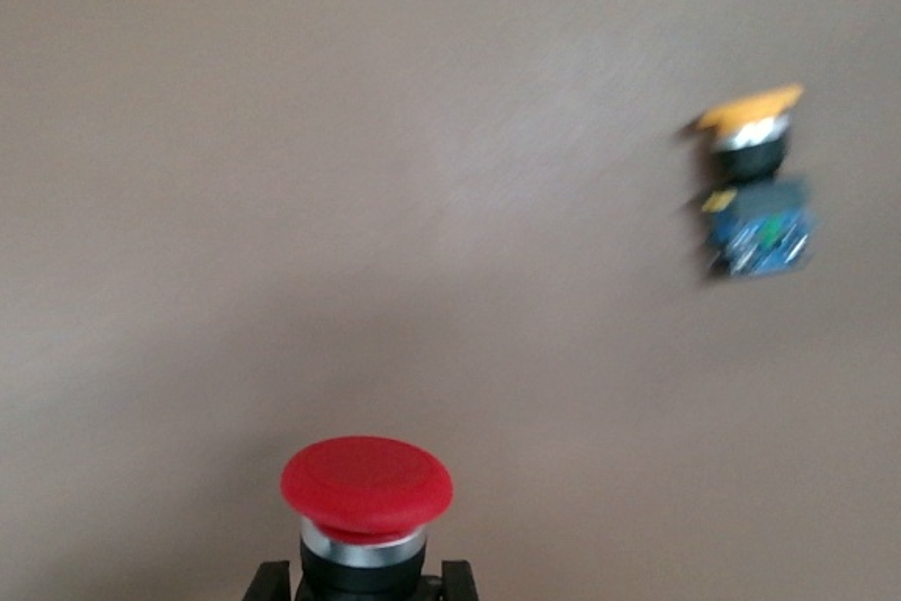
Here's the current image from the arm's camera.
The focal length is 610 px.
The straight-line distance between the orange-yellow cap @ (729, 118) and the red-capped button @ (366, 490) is 10.0 inches.
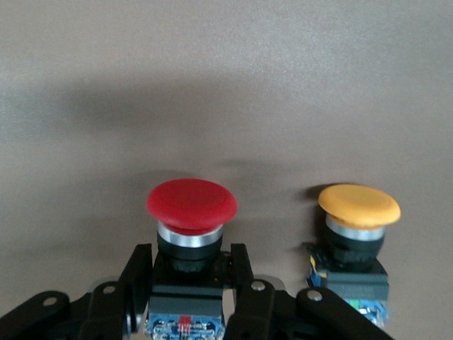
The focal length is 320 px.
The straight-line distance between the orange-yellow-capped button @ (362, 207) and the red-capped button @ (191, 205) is 3.5 inches.
